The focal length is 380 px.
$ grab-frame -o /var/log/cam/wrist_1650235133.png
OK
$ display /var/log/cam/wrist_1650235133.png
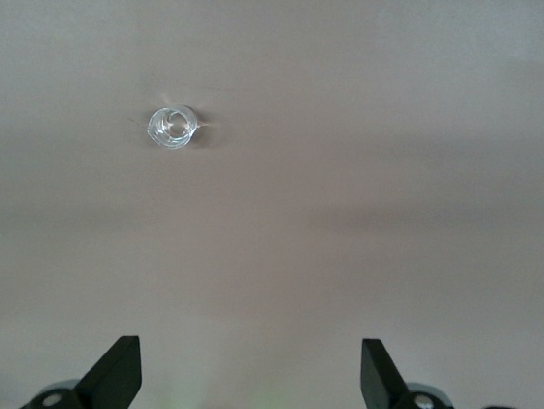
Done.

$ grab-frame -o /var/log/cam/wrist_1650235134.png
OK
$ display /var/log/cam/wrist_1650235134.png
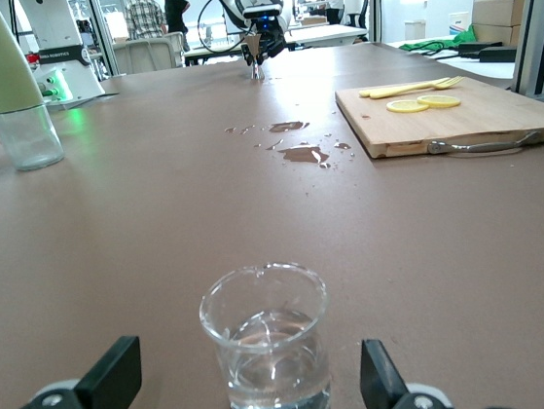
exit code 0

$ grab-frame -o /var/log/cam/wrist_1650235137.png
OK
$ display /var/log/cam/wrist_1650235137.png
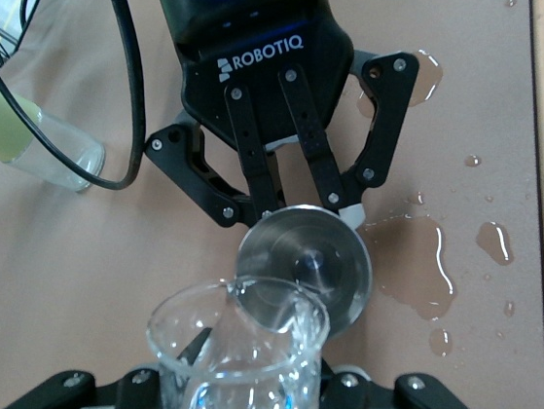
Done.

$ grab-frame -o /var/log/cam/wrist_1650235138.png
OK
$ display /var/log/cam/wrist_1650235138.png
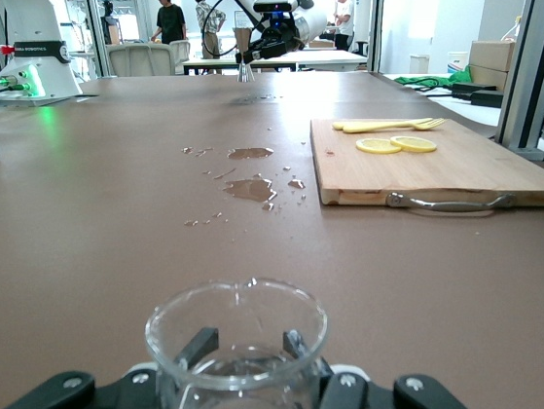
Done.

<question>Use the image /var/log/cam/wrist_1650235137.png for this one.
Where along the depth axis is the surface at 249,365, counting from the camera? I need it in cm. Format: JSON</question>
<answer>{"value_cm": 12.9}</answer>
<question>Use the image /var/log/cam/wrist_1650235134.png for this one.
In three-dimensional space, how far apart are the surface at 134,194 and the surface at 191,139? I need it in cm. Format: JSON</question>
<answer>{"value_cm": 20.4}</answer>
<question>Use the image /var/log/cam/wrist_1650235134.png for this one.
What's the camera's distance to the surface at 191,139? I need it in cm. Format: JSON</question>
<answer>{"value_cm": 59.0}</answer>
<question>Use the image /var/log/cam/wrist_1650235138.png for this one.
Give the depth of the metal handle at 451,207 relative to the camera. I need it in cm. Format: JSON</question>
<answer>{"value_cm": 33.6}</answer>
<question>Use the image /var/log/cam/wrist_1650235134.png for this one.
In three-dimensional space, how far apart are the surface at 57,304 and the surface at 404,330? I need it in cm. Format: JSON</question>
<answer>{"value_cm": 22.2}</answer>
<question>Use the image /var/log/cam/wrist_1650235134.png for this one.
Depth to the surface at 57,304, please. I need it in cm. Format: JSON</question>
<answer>{"value_cm": 25.3}</answer>
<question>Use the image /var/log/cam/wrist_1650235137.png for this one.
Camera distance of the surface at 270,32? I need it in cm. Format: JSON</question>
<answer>{"value_cm": 15.9}</answer>
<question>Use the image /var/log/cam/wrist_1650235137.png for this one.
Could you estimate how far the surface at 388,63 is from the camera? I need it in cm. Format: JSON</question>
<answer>{"value_cm": 15.8}</answer>
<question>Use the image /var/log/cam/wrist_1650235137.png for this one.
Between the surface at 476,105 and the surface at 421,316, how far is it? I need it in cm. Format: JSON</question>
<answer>{"value_cm": 14.7}</answer>
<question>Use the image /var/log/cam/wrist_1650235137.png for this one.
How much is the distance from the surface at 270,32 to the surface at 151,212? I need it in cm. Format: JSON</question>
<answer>{"value_cm": 27.0}</answer>
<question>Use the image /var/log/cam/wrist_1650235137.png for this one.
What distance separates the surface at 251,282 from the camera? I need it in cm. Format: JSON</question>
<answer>{"value_cm": 14.2}</answer>
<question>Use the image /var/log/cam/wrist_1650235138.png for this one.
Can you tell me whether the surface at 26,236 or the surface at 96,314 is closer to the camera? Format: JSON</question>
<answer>{"value": "surface at 96,314"}</answer>
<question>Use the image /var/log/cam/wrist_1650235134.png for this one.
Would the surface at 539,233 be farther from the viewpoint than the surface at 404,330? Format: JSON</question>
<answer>{"value": true}</answer>
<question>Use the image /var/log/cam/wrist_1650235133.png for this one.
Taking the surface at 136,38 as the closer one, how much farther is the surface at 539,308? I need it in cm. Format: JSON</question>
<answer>{"value_cm": 16.5}</answer>
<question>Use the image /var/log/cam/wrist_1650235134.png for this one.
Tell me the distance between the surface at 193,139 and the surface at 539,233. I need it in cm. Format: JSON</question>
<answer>{"value_cm": 47.1}</answer>
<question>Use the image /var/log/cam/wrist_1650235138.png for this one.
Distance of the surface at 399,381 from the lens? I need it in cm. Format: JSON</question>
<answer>{"value_cm": 11.0}</answer>
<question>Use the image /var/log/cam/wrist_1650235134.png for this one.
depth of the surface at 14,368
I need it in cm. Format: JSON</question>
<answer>{"value_cm": 20.5}</answer>
